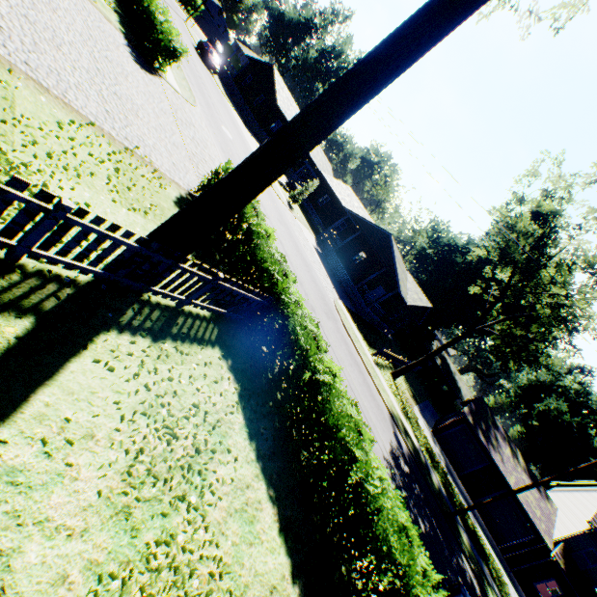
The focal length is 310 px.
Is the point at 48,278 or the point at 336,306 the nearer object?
the point at 48,278

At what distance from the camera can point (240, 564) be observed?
15.7ft

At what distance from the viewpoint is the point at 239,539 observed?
502cm

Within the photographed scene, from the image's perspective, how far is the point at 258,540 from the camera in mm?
5330

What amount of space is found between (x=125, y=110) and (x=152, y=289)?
791cm

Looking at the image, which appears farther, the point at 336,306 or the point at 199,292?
the point at 336,306

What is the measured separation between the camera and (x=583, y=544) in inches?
910

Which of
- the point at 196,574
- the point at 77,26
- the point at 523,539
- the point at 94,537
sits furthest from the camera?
the point at 523,539

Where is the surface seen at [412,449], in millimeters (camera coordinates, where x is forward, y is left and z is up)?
(18056, -6641, -8806)

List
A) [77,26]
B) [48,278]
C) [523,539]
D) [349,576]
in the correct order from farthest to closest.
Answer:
1. [523,539]
2. [77,26]
3. [349,576]
4. [48,278]

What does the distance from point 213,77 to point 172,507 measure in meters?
43.0

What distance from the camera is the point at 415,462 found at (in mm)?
17467

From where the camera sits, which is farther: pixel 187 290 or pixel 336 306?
pixel 336 306

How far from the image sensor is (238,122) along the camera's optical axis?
32.3 m

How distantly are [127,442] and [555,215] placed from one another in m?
25.4

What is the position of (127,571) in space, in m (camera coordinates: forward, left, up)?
(3.54, 1.93, -3.09)

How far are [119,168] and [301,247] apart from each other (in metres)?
16.7

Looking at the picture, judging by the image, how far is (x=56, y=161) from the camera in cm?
614

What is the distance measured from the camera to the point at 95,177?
6926mm

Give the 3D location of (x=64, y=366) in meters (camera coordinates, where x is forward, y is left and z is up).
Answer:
(4.15, 3.13, -0.91)

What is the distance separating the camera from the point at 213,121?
21712mm

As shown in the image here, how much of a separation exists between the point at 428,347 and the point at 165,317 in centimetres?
6001

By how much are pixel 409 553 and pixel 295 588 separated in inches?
86.5
